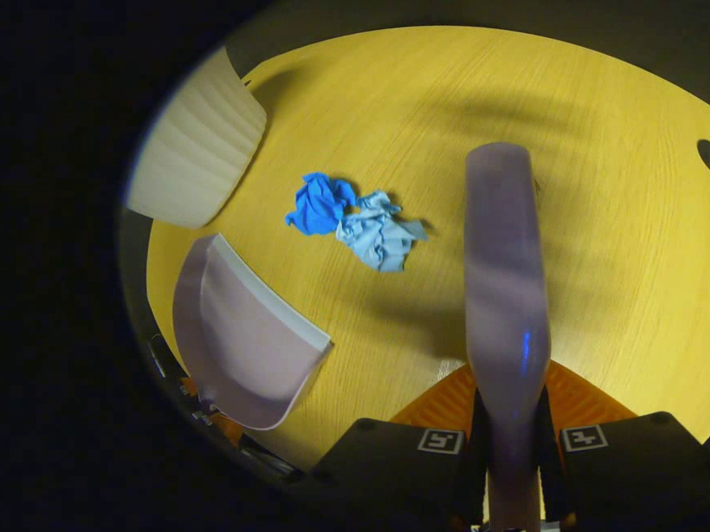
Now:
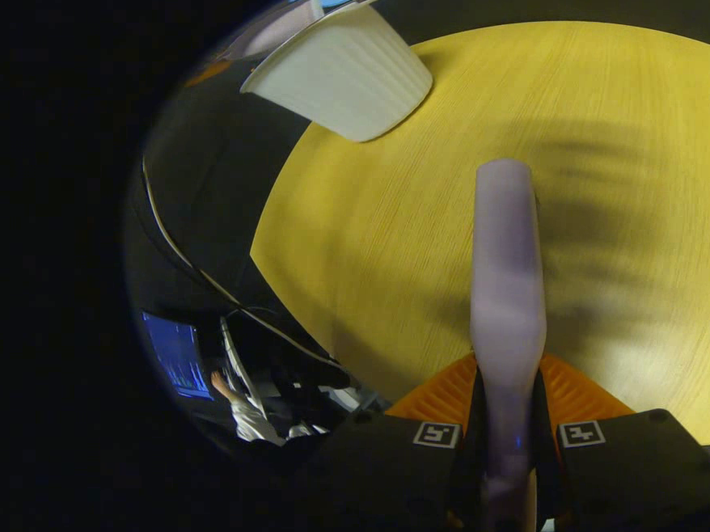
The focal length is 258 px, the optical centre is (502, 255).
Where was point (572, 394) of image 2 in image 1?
on the gripper
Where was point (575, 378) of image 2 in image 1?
on the gripper
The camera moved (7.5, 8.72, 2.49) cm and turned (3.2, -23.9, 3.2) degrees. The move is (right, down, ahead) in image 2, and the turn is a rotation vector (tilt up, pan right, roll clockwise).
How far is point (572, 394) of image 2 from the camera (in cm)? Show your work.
Same point in image 1: it moves with the camera, so can't triangulate
Depth by eye: about 9.4 cm
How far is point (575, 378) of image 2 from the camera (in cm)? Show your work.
Same point in image 1: it moves with the camera, so can't triangulate
Depth by eye: about 10.5 cm
